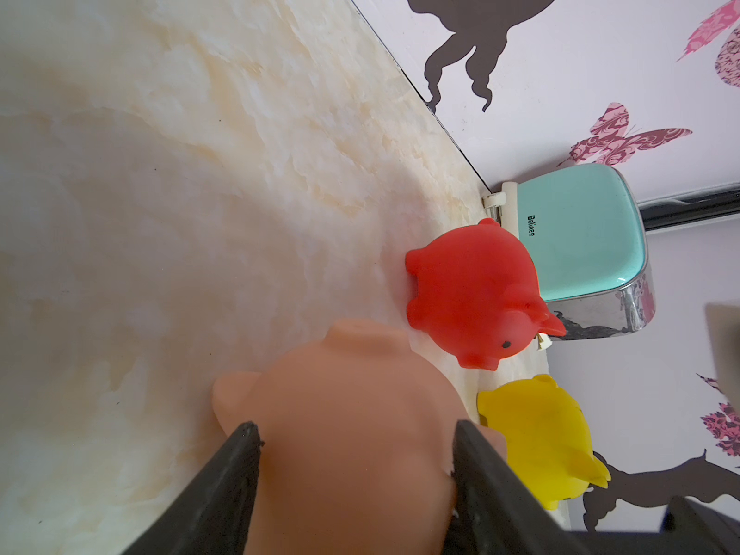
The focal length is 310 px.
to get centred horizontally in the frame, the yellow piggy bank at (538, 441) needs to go left.
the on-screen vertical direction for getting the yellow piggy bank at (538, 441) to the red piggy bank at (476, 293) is up
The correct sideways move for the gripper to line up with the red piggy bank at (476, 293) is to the right.
